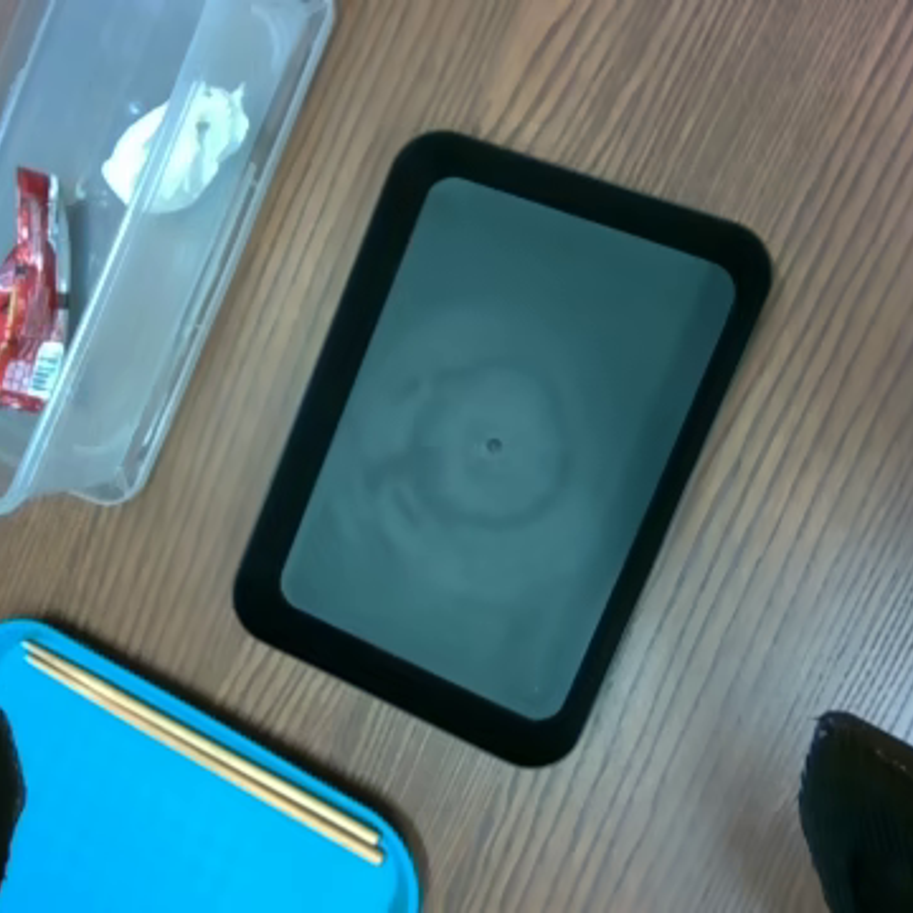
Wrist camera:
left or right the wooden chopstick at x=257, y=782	left
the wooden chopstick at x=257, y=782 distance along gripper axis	0.268 meters
